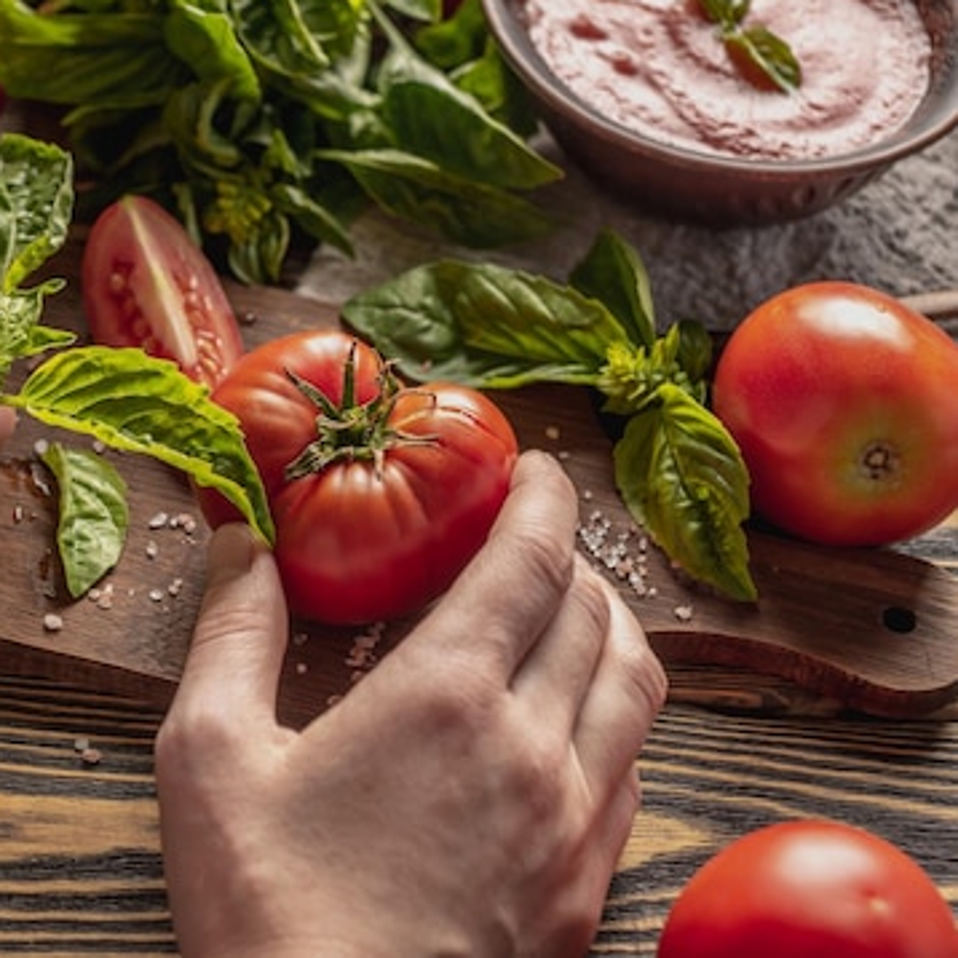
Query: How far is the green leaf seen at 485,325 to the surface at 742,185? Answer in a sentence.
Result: I get 7.7 centimetres.
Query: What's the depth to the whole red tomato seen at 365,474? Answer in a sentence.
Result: I'd say 68.7 centimetres.
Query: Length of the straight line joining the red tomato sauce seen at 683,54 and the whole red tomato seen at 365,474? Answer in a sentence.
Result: It comes to 18.0 centimetres.
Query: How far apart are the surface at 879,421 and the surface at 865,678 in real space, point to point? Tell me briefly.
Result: Around 6.2 centimetres.
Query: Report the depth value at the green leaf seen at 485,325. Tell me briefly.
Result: Estimated at 76.1 centimetres.
